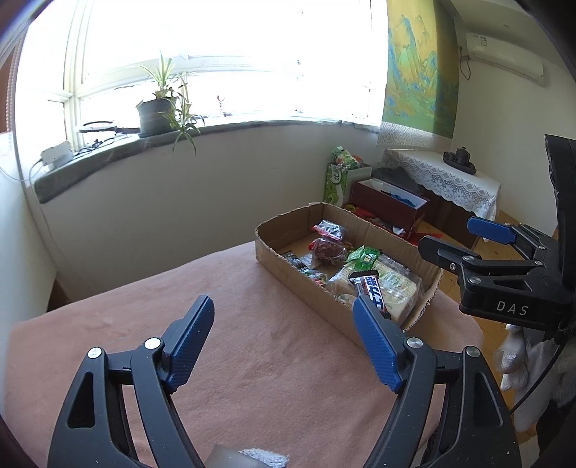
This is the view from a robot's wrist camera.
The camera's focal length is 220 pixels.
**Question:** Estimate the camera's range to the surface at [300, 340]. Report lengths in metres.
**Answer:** Approx. 0.249m.

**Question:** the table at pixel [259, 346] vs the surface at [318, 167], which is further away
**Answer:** The surface at [318, 167].

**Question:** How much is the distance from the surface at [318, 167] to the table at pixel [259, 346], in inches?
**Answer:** Approx. 32.4in.

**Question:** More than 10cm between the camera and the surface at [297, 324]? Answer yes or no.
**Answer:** Yes.

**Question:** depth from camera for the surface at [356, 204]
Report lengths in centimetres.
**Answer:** Approx. 93.1cm.

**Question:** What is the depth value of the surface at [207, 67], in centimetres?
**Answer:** Approx. 101.8cm.

